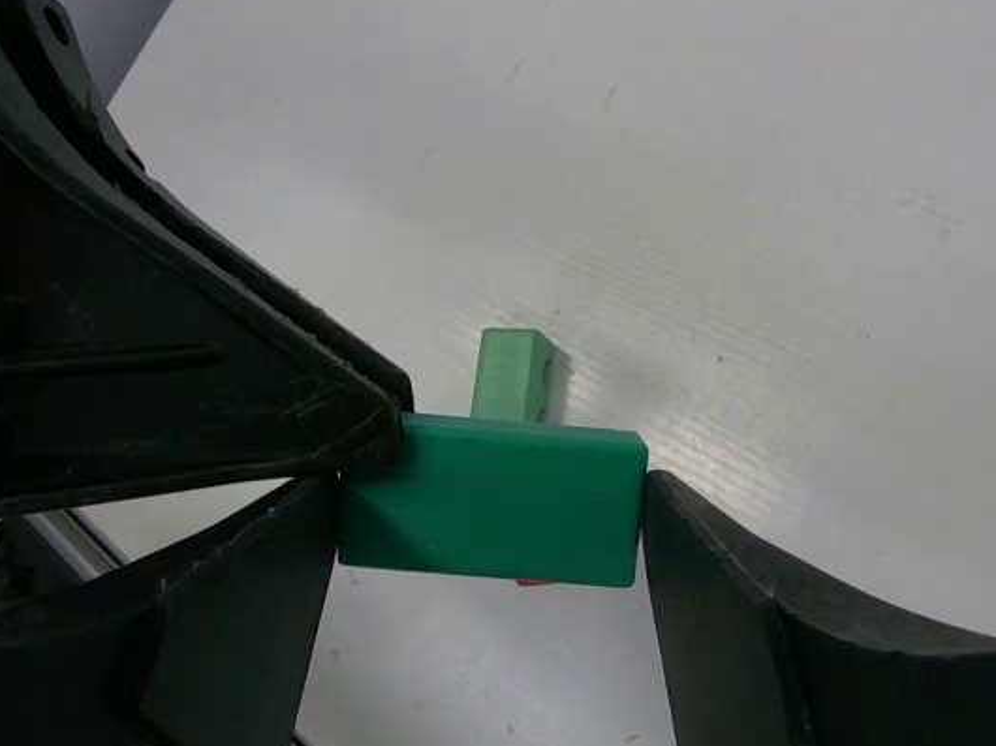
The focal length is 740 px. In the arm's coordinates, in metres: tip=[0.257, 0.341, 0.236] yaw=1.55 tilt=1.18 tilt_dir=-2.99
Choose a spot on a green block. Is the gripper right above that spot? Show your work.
Green block: at (506, 500)
Where the gripper would land: (487, 487)
Gap right in the picture ~ 0.004 m
Gap up in the picture ~ -0.003 m
Picture right, in the arm's axes = (cos(yaw), sin(yaw)) = (cos(1.55), sin(1.55)) = (0.021, 1.000)
Picture up, in the arm's axes = (-sin(yaw), cos(yaw)) = (-1.000, 0.021)
Move = gap right * picture right + gap up * picture up = 0.004 * (0.021, 1.000) + (-0.003) * (-1.000, 0.021) = (0.003, 0.004) m
Target = tip + move = (0.257, 0.341) + (0.003, 0.004) = (0.260, 0.345) m
Distance to move = sqrt(0.003**2 + 0.004**2) = 0.005 m
Lined up (within 0.02 m)? 0.005 < 0.02, so yes
